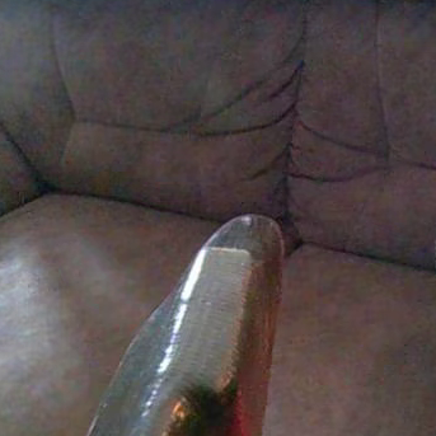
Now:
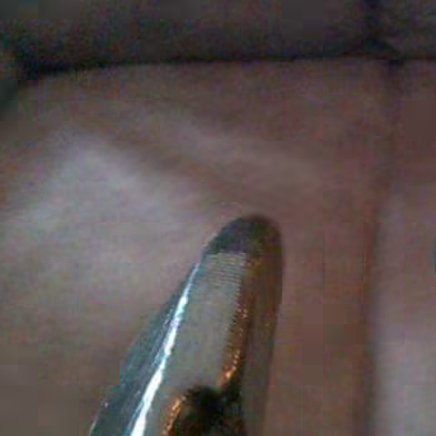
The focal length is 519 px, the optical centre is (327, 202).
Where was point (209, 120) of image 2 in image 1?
[121, 258]
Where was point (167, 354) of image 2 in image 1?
on the gripper
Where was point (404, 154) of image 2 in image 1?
hidden
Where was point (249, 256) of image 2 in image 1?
on the gripper
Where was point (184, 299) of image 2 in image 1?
on the gripper
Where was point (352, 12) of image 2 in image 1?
[268, 196]
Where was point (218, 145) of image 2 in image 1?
[112, 280]
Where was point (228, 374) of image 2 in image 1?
on the gripper
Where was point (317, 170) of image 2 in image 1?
hidden
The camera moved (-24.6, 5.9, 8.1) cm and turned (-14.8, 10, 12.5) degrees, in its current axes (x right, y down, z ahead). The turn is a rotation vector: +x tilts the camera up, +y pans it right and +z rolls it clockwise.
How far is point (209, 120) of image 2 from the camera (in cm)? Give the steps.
Same point in image 1: (121, 258)
Lens distortion: small
With the camera's turn undone = (121, 258) rotated by (14.8, -10, -12.5) degrees = (13, 181)
Disparity in x = 13 - 209 = -196 px
Pixels from centre = 13 - 327 = -314 px
Depth = (focal length * move right - pixels from centre * move ahead) / disparity = (519 * (-24.6) - (-314) * 8.1) / (-196) = (-12767.4 - (-2543.4)) / (-196) = -10224 / (-196) = 52.2 cm
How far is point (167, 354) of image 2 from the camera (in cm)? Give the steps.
Same point in image 1: it moves with the camera, so can't triangulate
Estimated depth: about 5.9 cm
